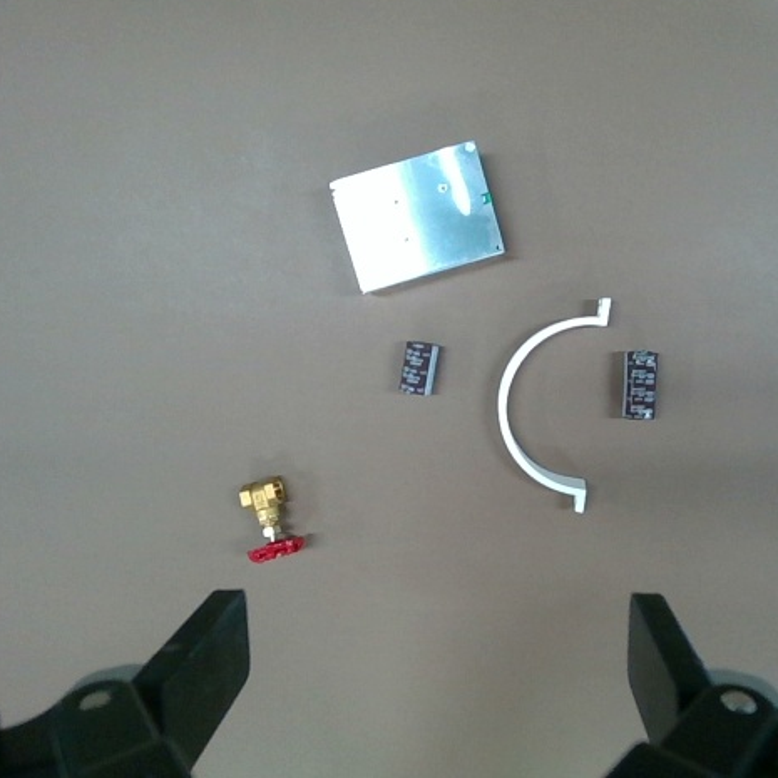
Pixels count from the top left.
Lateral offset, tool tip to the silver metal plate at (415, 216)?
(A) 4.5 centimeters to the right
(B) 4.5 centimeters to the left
B

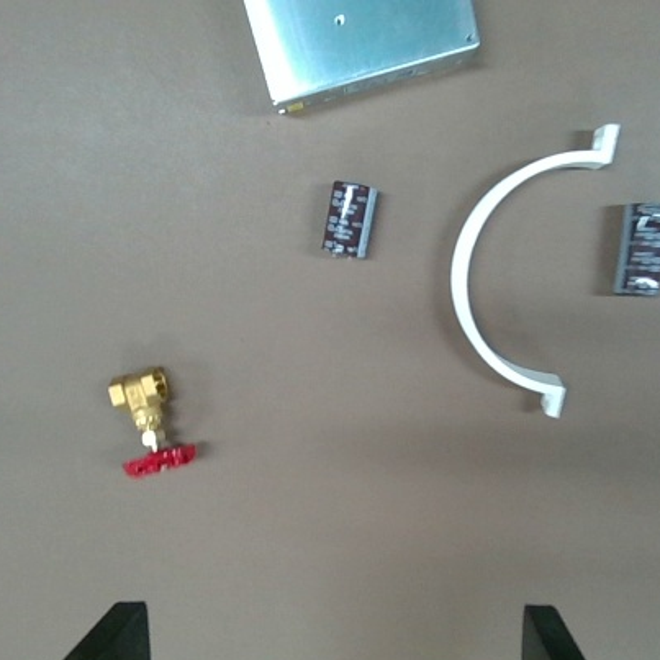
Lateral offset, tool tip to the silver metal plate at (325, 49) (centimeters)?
2.0 centimeters to the left

